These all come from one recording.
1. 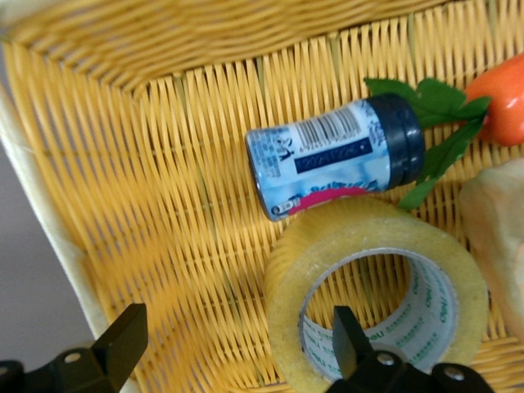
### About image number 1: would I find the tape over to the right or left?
Right

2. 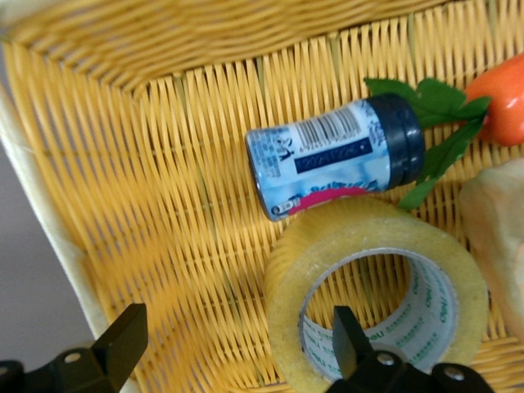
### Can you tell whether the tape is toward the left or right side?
Right

